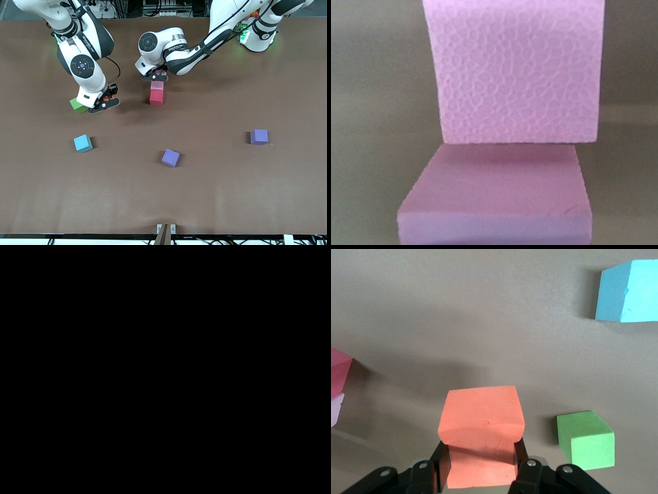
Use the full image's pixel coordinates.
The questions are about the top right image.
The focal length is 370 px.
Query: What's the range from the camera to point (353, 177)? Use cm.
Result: 23.2 cm
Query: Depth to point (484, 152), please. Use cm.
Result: 15.6 cm
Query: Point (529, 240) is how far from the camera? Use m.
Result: 0.119 m
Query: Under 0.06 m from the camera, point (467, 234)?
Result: No
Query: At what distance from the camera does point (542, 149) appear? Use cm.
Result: 15.5 cm
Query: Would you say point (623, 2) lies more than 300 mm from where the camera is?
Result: No
